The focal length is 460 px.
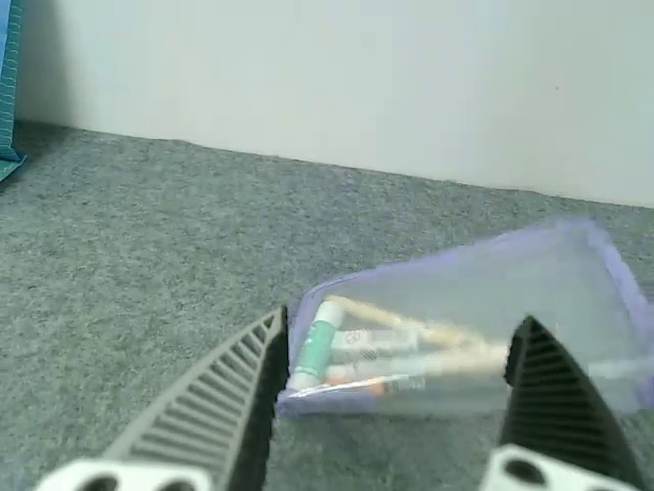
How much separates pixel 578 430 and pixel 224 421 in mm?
65

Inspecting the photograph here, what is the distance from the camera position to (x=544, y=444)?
0.082 m

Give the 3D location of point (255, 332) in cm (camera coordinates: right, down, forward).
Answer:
(-1.7, 2.2, 11.5)

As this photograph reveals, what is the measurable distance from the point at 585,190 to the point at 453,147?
0.191 metres

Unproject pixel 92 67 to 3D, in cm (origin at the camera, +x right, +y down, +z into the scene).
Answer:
(-23.0, -17.7, 45.9)

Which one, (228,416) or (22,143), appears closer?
(228,416)

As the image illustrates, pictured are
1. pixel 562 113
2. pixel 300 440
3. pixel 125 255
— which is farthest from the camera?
pixel 562 113

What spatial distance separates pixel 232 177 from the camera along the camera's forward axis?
1.587 feet

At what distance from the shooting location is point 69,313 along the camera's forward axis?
0.321 m

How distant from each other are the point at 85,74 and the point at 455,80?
378 mm

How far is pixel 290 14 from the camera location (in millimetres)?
440

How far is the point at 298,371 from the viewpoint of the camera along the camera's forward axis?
0.969 ft

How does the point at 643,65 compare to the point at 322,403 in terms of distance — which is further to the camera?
the point at 643,65

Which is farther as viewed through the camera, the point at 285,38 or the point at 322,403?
the point at 285,38

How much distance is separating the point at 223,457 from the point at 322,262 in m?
0.332

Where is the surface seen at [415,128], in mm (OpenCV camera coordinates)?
(102, -132, 522)

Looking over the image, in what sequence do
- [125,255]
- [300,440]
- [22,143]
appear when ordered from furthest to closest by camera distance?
[22,143], [125,255], [300,440]

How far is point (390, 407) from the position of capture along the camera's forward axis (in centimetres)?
30.3

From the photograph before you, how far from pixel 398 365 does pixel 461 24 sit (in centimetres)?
34.4

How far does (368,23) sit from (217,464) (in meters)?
0.451

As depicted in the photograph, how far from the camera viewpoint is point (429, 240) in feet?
1.524

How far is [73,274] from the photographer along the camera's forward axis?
0.348 metres

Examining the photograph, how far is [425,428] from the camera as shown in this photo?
1.008ft
